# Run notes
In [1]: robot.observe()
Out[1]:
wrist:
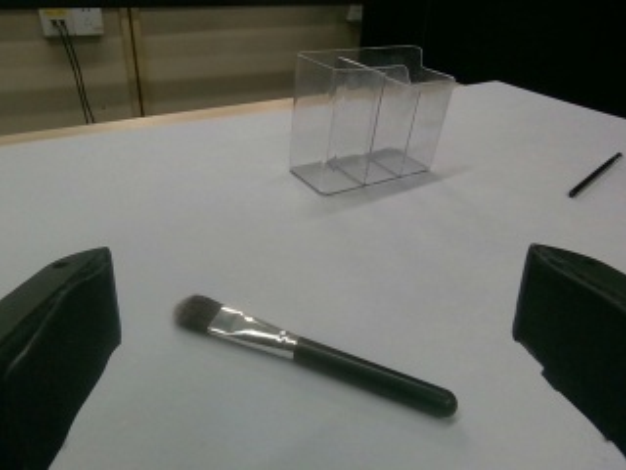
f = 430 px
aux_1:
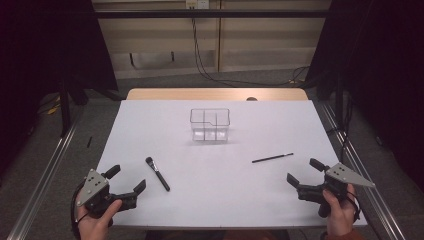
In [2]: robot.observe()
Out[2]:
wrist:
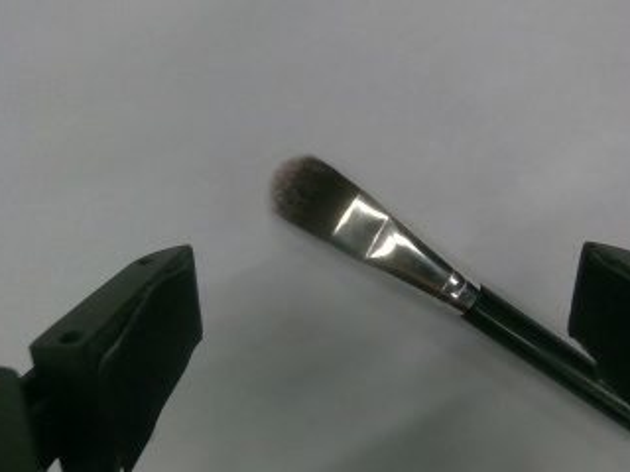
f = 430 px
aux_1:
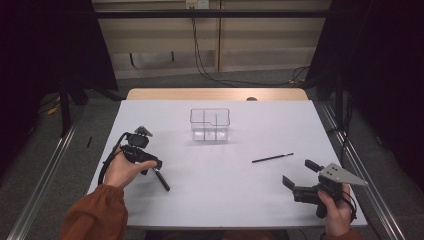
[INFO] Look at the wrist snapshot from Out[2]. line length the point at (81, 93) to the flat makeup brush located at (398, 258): 11.2 centimetres
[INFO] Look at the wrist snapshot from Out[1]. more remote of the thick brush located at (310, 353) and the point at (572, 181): The point at (572, 181)
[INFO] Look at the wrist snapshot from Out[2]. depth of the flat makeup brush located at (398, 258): 13.0 centimetres
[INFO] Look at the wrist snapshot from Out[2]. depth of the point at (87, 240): 13.8 centimetres
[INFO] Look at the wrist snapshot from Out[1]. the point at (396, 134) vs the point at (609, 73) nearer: The point at (396, 134)
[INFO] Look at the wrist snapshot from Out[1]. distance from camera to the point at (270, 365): 20.6 centimetres
